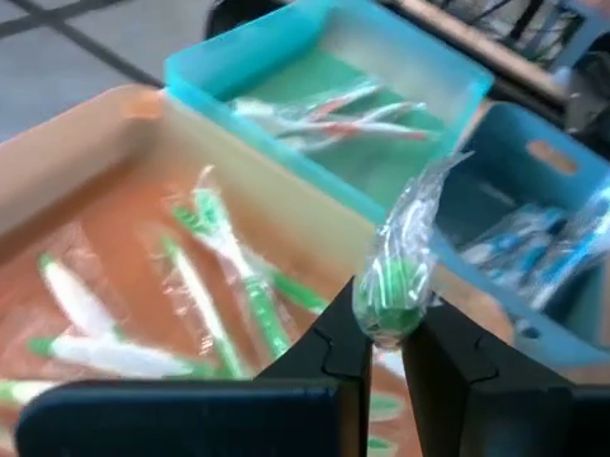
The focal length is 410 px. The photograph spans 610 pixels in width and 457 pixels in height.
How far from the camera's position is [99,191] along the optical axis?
0.858 feet

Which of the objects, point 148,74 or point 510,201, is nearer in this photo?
point 510,201

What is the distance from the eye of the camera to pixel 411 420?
220mm

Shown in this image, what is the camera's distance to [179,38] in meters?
1.916

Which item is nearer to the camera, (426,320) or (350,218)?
(426,320)

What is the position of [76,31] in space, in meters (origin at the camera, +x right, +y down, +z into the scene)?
(-0.906, -0.791, 1.741)

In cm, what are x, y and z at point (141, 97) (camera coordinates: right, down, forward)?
(-9.4, -7.6, 24.9)

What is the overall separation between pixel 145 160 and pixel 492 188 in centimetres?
29.6

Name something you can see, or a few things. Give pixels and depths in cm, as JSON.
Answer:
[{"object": "green-handled wrapped toothbrush", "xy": [395, 273], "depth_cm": 8.3}]

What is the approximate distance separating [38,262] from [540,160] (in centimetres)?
37.5

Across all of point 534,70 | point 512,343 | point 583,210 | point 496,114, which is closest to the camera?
point 512,343

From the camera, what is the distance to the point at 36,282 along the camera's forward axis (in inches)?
8.80

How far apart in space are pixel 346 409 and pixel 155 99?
249 millimetres

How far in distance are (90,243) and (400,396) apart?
0.194m

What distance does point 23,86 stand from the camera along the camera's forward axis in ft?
4.843

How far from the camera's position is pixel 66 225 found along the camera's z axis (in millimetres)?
244

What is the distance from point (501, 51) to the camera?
596mm

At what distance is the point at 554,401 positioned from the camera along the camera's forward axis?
0.036 metres
